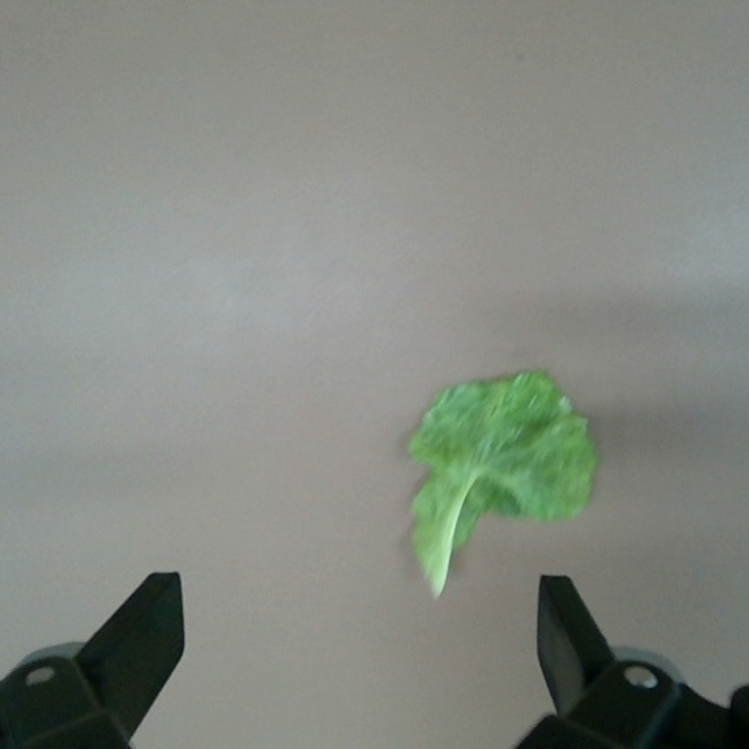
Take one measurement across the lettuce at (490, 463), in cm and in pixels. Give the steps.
Physical span ≈ 14.2 cm
Endpoints: (410, 511), (576, 413)
Span in pixels = √((576 - 410)² + (511 - 413)²) = 193 px
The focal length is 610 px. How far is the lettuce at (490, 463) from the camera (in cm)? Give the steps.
Distance from the camera = focal length · physical span / span in pixels = 610 · 14.2 / 193 = 44.9 cm
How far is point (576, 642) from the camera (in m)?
0.118
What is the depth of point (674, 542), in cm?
44.8
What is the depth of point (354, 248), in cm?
44.0
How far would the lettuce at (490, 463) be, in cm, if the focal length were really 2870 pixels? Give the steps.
Distance from the camera = focal length · physical span / span in pixels = 2870 · 14.2 / 193 = 211.2 cm
